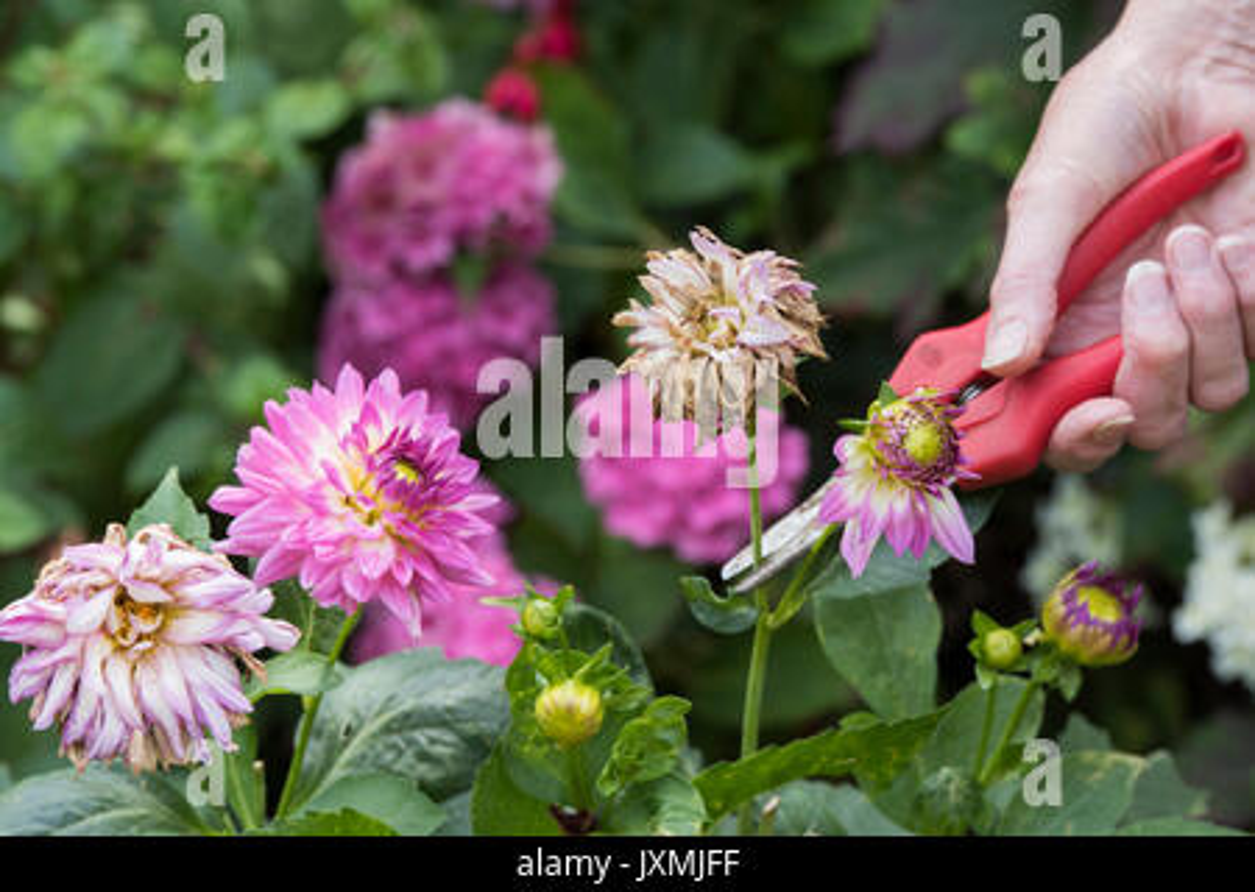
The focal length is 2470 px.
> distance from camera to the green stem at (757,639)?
62.9cm
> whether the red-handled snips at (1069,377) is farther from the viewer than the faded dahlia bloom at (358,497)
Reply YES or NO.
YES
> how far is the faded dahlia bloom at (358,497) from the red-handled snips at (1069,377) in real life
22.2cm
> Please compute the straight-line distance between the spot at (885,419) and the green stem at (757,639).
7.0cm
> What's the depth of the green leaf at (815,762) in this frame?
60.5cm
